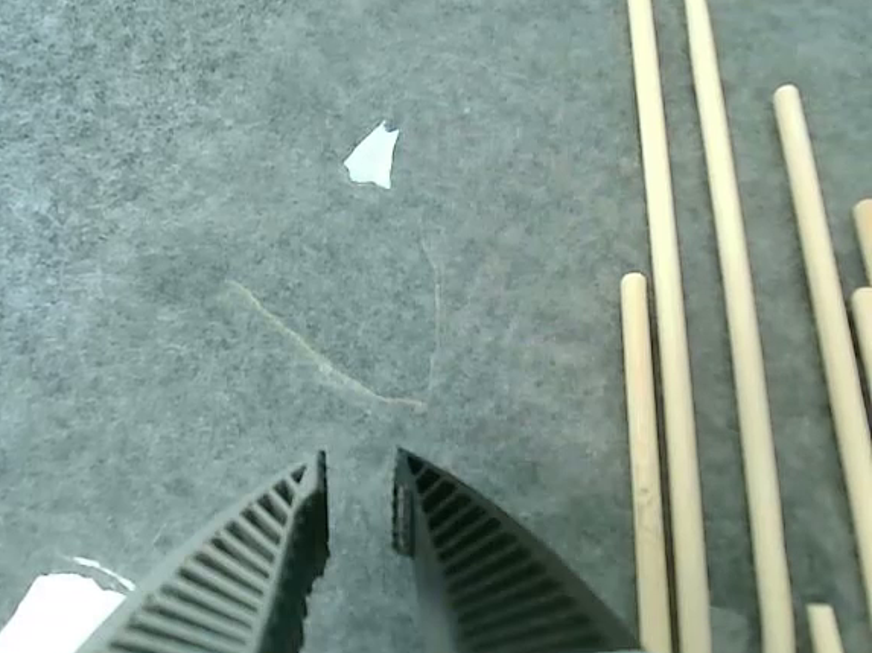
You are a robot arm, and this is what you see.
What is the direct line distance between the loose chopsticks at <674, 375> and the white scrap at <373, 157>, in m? 0.091 m or so.
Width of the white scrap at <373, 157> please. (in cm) Something like 1.1 cm.
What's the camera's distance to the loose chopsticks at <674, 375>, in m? The loose chopsticks at <674, 375> sits about 0.155 m away.
